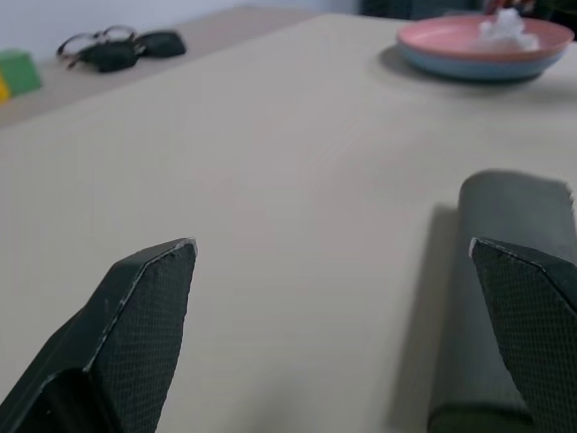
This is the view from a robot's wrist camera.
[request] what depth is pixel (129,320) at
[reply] approximately 0.066 m
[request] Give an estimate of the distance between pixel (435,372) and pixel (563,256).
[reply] approximately 0.085 m
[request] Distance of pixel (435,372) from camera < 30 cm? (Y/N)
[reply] Y
